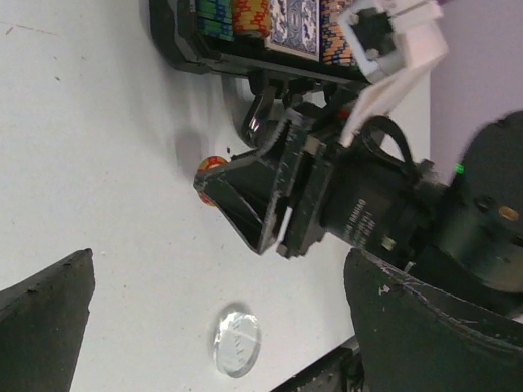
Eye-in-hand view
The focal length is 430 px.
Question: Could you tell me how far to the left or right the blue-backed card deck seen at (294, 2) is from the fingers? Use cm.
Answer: 7.0 centimeters right, more or less.

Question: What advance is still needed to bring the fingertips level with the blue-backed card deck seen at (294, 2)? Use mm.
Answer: Roughly 319 millimeters.

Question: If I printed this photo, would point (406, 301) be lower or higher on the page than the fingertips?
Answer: In the photo, point (406, 301) appears lower than the fingertips.

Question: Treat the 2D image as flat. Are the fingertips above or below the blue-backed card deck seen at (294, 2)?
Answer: The fingertips appear below the blue-backed card deck seen at (294, 2) in the 2D image.

